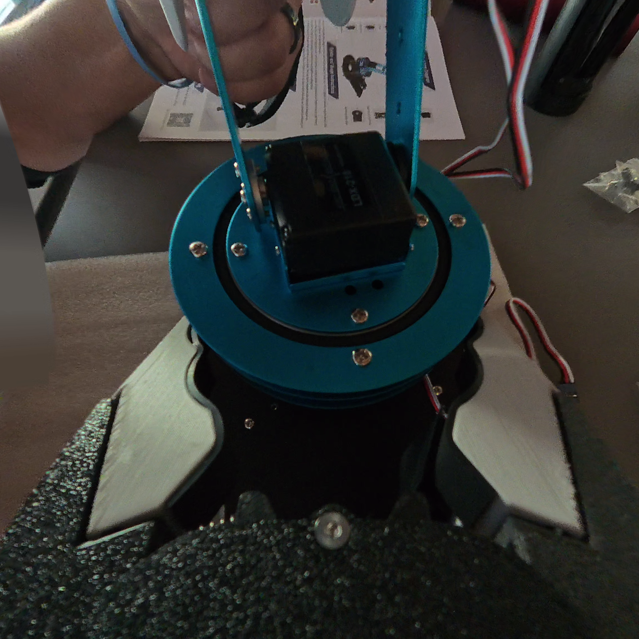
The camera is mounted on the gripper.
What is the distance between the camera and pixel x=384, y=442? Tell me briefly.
Looks like 15.2 centimeters.

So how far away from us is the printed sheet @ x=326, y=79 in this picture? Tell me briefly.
Around 31.7 centimeters.

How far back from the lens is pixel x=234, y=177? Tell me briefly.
13.4 centimeters or so.

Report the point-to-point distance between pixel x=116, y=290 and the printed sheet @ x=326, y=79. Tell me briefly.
Somewhere around 28.1 centimeters.

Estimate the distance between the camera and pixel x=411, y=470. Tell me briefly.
Close to 14.5 centimeters.

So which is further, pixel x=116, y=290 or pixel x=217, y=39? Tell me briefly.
Pixel x=116, y=290.

